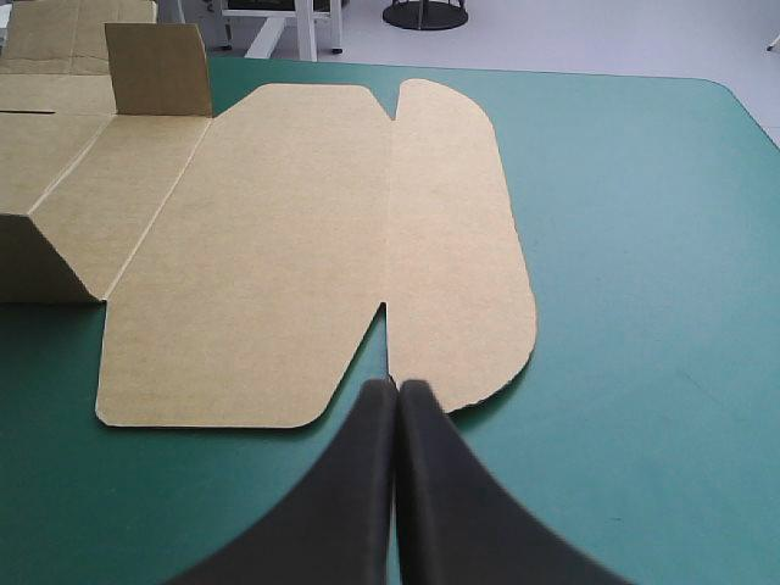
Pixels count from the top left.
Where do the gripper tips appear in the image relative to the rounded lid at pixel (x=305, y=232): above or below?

below

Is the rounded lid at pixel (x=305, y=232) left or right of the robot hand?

left

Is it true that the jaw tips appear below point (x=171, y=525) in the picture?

no

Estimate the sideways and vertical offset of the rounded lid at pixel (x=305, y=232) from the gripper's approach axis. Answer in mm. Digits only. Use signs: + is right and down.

(-65, 63)

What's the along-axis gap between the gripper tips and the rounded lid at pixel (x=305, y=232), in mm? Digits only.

326

